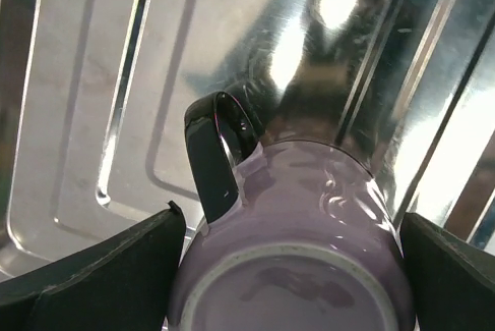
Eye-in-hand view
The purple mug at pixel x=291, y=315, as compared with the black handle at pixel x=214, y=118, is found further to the right in the image.
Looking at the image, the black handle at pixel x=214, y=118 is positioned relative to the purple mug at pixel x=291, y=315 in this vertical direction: up.
